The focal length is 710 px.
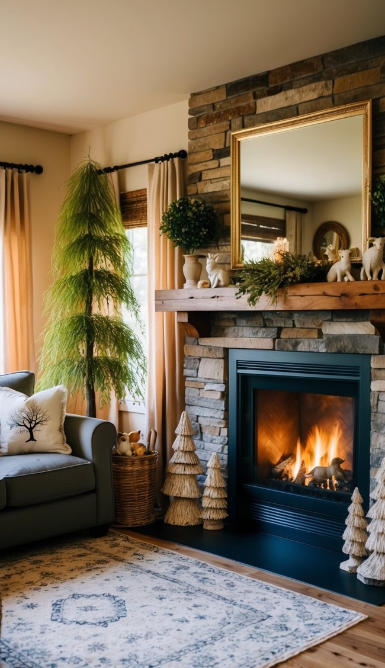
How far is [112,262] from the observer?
451cm

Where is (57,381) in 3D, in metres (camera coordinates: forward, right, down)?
(4.45, -0.85, 0.30)

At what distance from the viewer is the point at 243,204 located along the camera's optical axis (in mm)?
4262

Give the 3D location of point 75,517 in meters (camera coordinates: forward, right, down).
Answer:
(3.83, -0.64, 1.00)

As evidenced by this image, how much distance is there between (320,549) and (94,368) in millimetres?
1721

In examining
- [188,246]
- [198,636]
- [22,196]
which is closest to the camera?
[198,636]

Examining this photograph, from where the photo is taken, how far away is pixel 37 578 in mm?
3334

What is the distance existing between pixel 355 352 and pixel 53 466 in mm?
1695

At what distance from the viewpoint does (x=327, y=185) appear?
150 inches

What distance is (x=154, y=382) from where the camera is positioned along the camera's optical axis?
476 centimetres

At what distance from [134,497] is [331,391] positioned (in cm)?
133

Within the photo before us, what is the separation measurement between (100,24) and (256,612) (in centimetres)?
280

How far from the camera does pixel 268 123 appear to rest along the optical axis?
4.12m

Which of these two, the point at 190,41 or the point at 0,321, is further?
the point at 0,321

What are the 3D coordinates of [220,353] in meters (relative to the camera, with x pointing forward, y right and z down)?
(4.34, 0.17, 0.12)

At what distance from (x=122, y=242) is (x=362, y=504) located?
218 cm

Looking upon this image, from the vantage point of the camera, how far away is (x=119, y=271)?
15.0 feet

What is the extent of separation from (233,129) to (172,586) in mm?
2656

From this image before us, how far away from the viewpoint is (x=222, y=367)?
4327 mm

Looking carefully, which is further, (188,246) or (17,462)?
(188,246)

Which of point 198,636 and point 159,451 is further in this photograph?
point 159,451

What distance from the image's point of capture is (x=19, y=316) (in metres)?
5.20

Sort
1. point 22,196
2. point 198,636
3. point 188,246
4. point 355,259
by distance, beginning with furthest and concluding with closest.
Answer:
point 22,196, point 188,246, point 355,259, point 198,636
